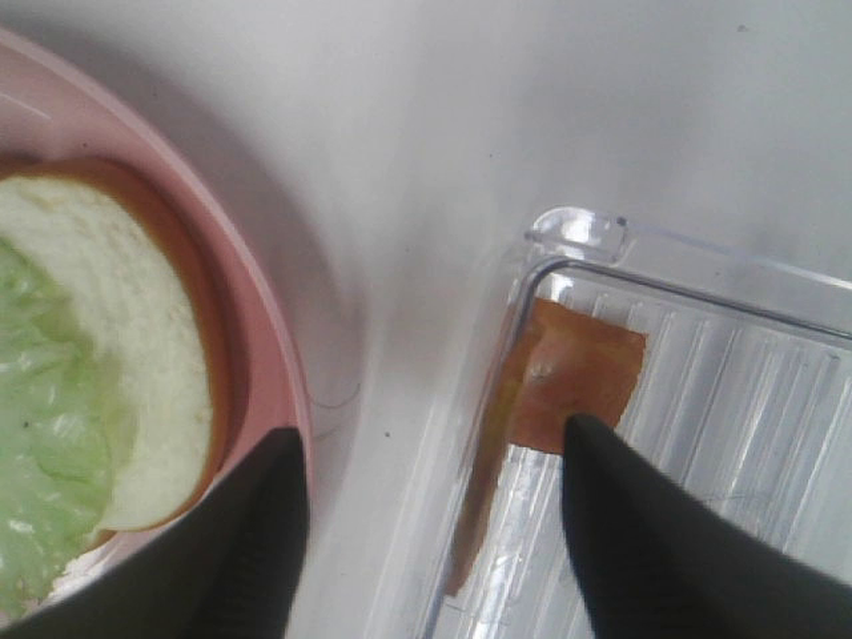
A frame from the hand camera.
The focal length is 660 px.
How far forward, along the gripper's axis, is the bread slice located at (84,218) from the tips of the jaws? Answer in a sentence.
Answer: Moving straight along its axis, the tool tip reaches the level of the bread slice located at (84,218) after 2.0 in.
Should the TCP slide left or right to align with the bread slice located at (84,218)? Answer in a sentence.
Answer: Measured against the claw, the bread slice located at (84,218) lies left.
